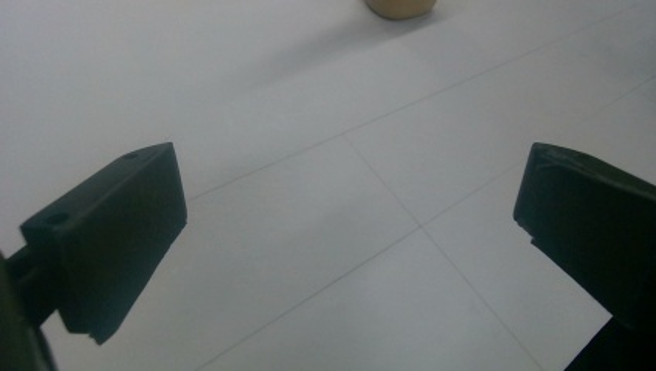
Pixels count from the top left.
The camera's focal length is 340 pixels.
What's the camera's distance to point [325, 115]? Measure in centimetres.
roughly 27.1 centimetres
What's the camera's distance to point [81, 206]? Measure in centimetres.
roughly 5.9 centimetres
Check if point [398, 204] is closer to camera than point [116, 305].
no
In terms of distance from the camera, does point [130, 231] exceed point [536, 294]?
no
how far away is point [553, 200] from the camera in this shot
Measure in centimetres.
roughly 7.6 centimetres
